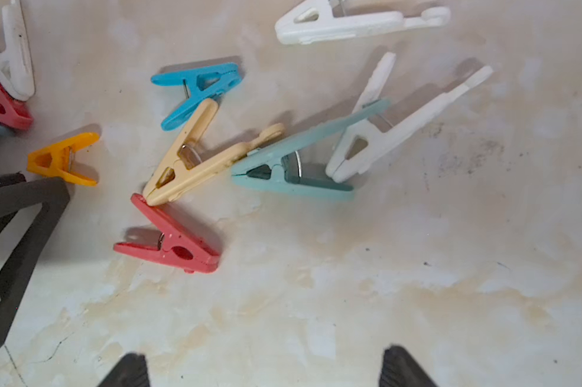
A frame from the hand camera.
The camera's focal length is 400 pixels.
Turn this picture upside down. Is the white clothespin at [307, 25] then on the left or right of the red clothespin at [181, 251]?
Left
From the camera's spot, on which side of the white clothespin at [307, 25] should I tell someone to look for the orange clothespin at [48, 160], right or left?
Left
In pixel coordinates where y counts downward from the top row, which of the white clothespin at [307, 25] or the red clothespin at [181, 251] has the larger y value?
The red clothespin
